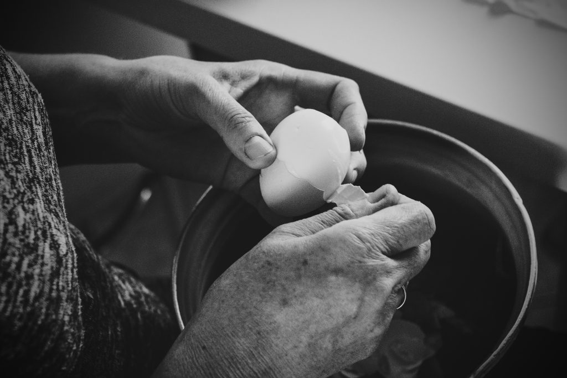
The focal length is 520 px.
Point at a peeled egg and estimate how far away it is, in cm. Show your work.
Location: (305, 163)
Edge pixels: (282, 214), (326, 115)
Size in pixels = √((326 - 282)² + (214 - 115)²) = 108 px
True size ≈ 5.4 cm
Distance from the camera = focal length · true size / size in pixels = 520 · 5.4 / 108 = 26.0 cm
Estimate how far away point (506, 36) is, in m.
0.323
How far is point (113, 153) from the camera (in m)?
0.352
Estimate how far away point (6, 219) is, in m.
0.196
